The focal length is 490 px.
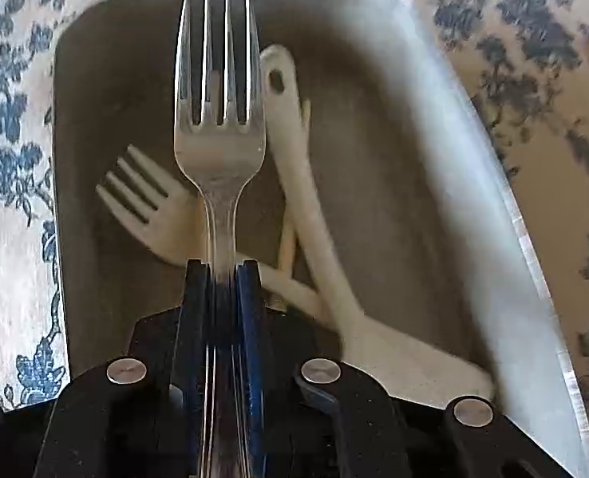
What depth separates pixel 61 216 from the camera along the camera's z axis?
114 millimetres

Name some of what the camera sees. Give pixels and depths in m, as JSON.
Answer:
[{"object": "cream spoon", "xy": [305, 171], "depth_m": 0.172}, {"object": "cream plastic fork", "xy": [145, 201], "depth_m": 0.157}, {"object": "metal fork", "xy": [221, 121], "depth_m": 0.140}, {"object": "grey metal tray", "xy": [392, 11], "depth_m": 0.159}]

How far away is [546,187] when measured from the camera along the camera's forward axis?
199mm

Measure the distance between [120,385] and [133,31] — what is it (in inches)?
4.88

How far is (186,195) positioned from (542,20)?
22.6 cm

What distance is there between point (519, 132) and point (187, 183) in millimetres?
150

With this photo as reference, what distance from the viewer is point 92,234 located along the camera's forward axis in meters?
0.140

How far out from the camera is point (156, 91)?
6.96 inches

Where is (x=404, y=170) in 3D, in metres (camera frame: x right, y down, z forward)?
(0.044, -0.026, 0.189)

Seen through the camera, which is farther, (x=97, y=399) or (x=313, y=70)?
(x=313, y=70)

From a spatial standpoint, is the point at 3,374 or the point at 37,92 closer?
the point at 3,374

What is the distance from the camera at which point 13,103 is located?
0.180 metres

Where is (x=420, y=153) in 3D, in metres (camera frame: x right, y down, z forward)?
(0.047, -0.030, 0.176)

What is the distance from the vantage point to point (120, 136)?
169 millimetres

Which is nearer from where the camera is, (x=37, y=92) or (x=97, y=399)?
(x=97, y=399)

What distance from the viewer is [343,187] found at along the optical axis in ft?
0.604

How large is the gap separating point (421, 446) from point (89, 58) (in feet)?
0.472

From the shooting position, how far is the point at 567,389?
0.114 m
